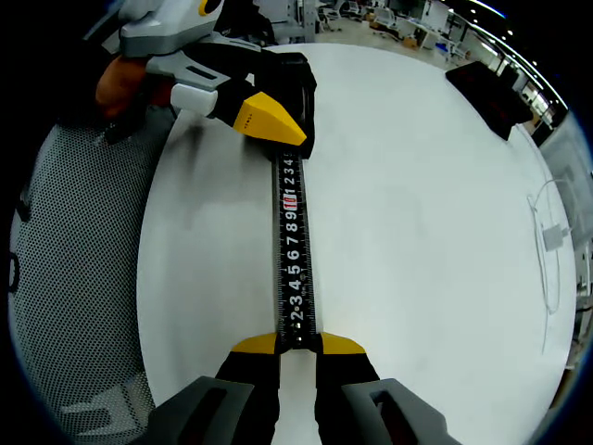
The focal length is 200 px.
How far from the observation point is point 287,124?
11.7cm

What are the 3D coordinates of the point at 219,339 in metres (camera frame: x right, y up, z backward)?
(-0.061, -0.079, -0.127)

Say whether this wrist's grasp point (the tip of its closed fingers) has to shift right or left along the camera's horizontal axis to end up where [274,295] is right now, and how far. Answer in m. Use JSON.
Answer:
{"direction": "left", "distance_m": 0.021}

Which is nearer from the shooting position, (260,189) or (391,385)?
(391,385)

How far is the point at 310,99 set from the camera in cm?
13.5

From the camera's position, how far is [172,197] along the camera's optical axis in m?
0.17

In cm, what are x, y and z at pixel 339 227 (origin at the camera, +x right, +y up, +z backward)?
(3.2, 0.6, -14.9)

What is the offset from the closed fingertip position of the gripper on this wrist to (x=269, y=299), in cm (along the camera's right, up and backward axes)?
(-2.5, 1.6, -1.0)

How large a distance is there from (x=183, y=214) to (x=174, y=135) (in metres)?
0.13

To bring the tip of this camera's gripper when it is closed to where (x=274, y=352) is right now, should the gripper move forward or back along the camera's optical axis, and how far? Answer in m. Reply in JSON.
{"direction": "back", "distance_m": 0.047}

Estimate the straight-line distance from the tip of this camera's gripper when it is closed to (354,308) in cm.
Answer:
3.8

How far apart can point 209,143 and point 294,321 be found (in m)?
0.20

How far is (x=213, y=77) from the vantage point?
94 mm

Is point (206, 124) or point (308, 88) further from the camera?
point (206, 124)

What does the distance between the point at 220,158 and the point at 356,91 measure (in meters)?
0.20

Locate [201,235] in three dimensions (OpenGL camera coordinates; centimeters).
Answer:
(-8.2, 0.0, -15.2)

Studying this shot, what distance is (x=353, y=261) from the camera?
141 millimetres

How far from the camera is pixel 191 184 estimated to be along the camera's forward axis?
6.65 inches

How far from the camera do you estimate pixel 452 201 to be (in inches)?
6.08

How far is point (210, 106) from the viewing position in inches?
3.93

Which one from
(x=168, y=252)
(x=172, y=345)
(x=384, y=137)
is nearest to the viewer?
(x=172, y=345)

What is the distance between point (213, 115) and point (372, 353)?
20.9 cm

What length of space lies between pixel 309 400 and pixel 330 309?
78 mm

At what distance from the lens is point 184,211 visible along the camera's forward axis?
16.0cm

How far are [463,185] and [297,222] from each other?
19.7 centimetres

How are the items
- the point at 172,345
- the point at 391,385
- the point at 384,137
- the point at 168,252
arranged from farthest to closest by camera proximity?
1. the point at 384,137
2. the point at 168,252
3. the point at 172,345
4. the point at 391,385

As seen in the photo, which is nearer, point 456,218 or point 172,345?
point 172,345
